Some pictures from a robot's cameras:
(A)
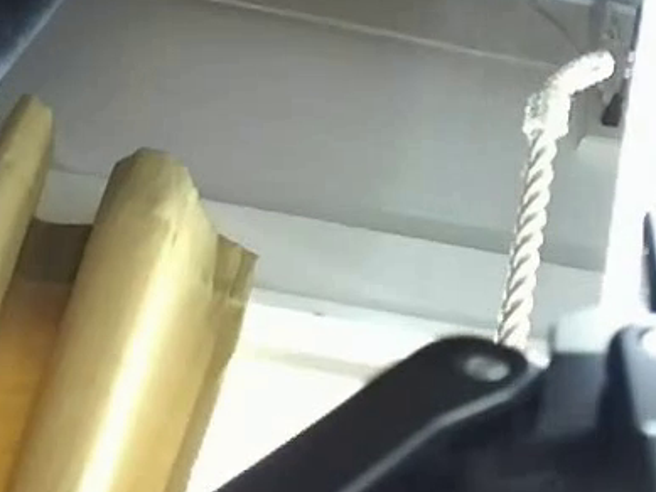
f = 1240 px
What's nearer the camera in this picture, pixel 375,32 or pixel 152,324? pixel 152,324
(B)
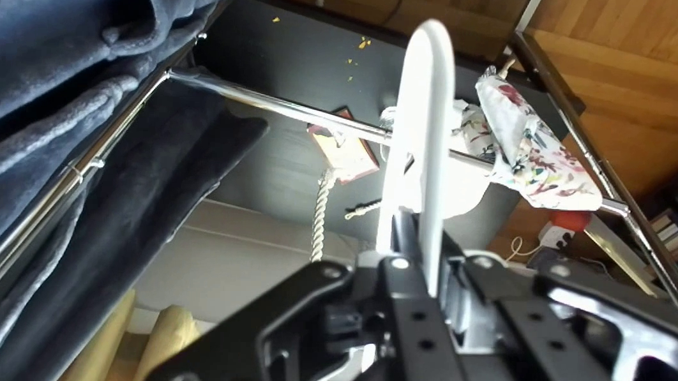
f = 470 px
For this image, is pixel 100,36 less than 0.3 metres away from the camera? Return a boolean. false
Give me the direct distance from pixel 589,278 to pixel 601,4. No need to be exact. 1.5 metres
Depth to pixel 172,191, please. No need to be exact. 0.7 metres
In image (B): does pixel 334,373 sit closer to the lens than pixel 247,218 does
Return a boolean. true
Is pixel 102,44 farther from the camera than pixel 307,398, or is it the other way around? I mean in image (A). pixel 102,44
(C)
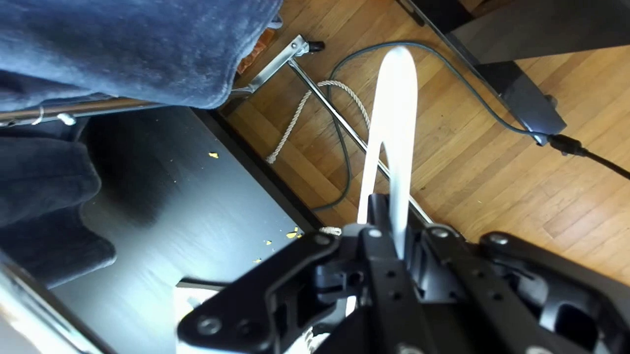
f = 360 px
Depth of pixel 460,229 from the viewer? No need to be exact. 1.0 metres
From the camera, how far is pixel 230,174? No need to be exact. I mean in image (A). 1.5 metres
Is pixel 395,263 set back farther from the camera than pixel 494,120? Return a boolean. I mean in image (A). false
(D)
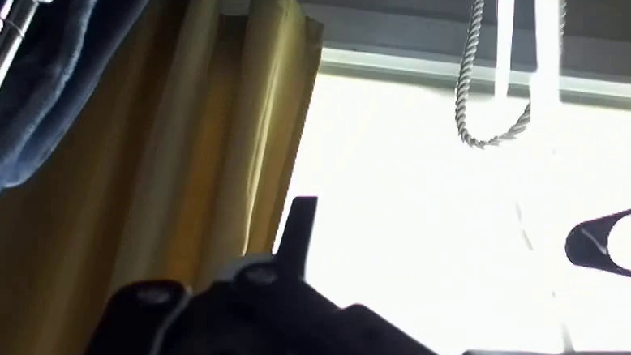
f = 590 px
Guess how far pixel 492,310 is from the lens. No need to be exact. 1.2 metres
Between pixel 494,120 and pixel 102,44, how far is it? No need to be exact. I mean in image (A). 0.5 metres
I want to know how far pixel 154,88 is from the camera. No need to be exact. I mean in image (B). 0.5 metres
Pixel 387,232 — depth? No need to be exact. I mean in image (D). 1.2 metres
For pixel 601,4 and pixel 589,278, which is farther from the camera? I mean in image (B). pixel 601,4
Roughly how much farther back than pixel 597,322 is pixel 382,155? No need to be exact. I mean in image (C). 0.9 metres
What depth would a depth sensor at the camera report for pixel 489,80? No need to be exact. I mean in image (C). 0.8 metres
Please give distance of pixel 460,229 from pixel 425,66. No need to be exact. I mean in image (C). 0.5 metres
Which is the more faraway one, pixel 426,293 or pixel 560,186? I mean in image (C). pixel 560,186
